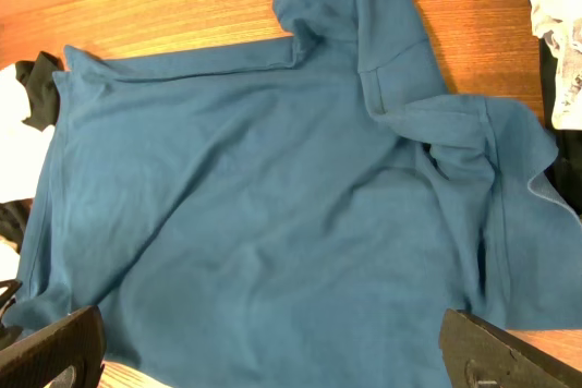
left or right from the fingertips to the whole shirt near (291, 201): right
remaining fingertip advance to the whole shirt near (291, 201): 29.6 cm
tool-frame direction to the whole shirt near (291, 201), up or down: down
